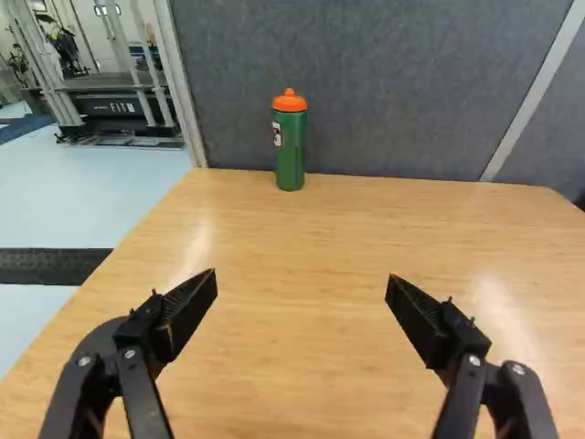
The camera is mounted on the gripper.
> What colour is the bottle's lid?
The bottle's lid is orange.
> What depth would a depth sensor at the camera report for the spot located at (384, 91)?
52.3 cm
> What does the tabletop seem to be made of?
It seems to be made of wood or a wood-look laminate.
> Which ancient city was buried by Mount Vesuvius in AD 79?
Pompeii was buried when Mount Vesuvius erupted in AD 79.
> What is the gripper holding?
Nothing; it's empty.
> Give me the depth of the surface at (418, 68).
48.9 cm
> How far is the green bottle located at (289, 151) from where the picture was taken?
49.4 cm
> Compute the depth of the surface at (81, 62) in camera coordinates.
486.8 cm
